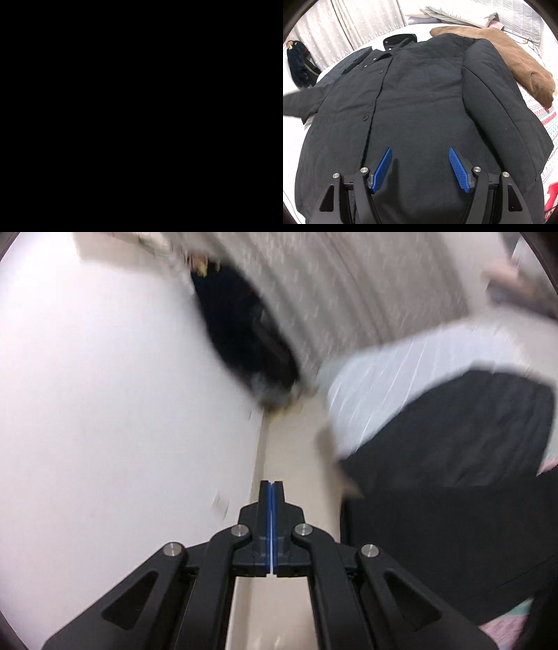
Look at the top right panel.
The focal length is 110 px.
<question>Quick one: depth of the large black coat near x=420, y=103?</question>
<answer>About 199 mm.</answer>
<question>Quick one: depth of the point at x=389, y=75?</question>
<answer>About 273 mm.</answer>
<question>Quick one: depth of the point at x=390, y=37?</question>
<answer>About 391 mm.</answer>
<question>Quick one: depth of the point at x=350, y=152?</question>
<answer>About 163 mm.</answer>
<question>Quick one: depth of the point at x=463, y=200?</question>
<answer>About 96 mm.</answer>
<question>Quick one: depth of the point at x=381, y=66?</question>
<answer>About 304 mm.</answer>
